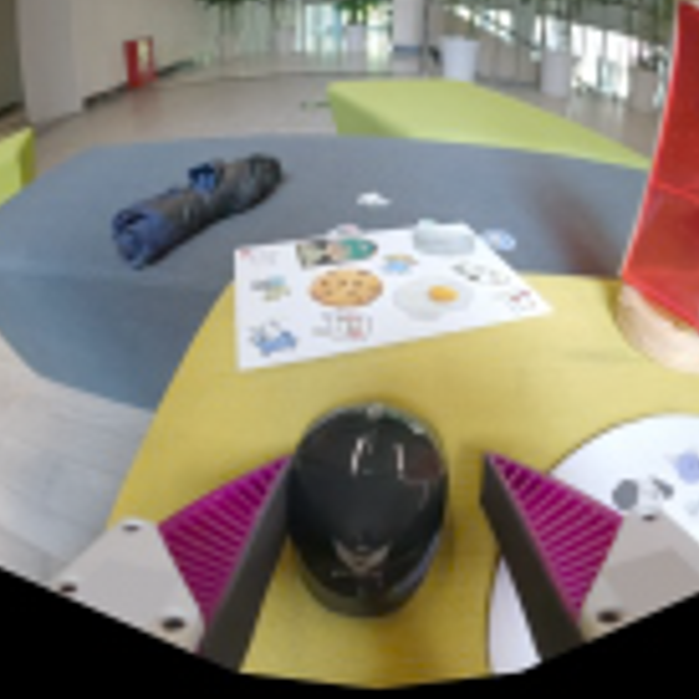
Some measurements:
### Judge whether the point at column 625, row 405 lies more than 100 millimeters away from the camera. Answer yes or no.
yes

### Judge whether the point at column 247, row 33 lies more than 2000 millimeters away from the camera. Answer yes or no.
yes

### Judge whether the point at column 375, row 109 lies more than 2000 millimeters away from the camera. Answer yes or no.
no

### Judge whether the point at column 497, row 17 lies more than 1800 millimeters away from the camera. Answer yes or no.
yes

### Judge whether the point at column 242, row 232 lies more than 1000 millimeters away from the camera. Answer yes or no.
no

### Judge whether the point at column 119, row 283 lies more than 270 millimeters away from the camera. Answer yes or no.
yes

